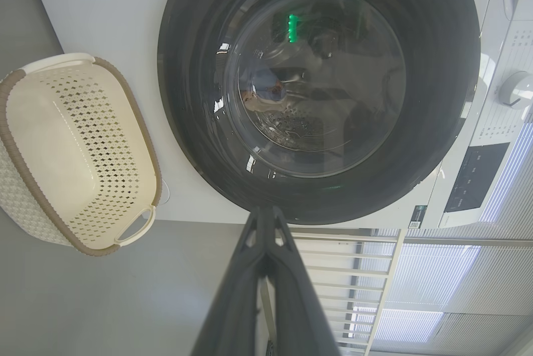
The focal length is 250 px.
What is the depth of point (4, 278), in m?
0.338
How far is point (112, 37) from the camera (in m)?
0.395
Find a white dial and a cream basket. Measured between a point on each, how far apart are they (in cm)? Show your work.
White dial: at (521, 87), depth ≈ 34.4 cm
Cream basket: at (50, 132), depth ≈ 42.2 cm
Difference across the image ≈ 76.3 cm
Depth difference = 42.2 - 34.4 = 7.8 cm
Total distance = sqrt(difference across the image^2 + depth difference^2) = sqrt(76.3^2 + 7.8^2) = 76.7 cm
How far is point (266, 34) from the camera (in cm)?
38.9
